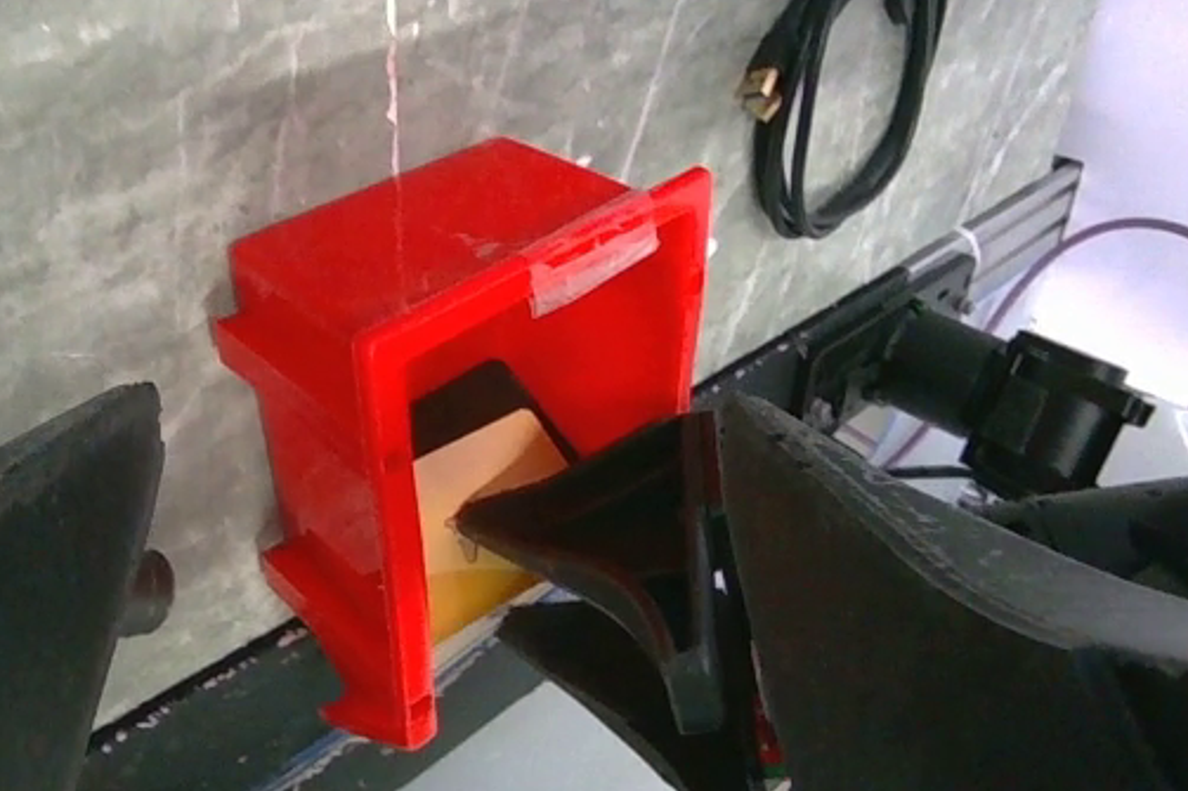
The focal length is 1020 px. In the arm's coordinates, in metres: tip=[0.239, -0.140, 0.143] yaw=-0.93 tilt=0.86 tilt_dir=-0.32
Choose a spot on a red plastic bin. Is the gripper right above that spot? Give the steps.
Red plastic bin: at (506, 260)
Going straight down, the gripper lands at: (59, 184)
Gap right in the picture ≈ 0.083 m
Gap up in the picture ≈ -0.023 m
Picture right, in the arm's axes = (cos(yaw), sin(yaw)) = (cos(-0.93), sin(-0.93)) = (0.598, -0.802)
Picture up, in the arm's axes = (-sin(yaw), cos(yaw)) = (0.802, 0.598)
Move = gap right × picture right + gap up × picture up = 0.083 × (0.598, -0.802) + (-0.023) × (0.802, 0.598) = (0.031, -0.080) m
Goal = tip + move = (0.239, -0.140) + (0.031, -0.080) = (0.270, -0.220) m
Distance to move = √(0.031² + (-0.080)²) = 0.086 m
Lined up (within 0.02 m)? 0.086 ≥ 0.02, so no
